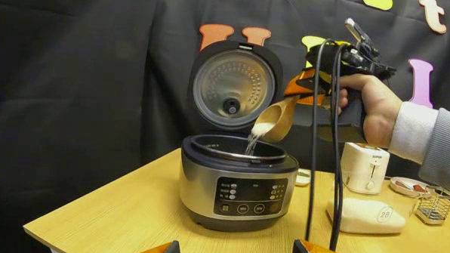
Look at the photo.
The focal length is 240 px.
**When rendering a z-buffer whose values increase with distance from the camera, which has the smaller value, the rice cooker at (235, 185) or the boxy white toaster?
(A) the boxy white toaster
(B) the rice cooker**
B

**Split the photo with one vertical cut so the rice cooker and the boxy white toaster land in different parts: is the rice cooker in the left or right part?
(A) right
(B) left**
B

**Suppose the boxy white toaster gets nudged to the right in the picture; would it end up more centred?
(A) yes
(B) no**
B

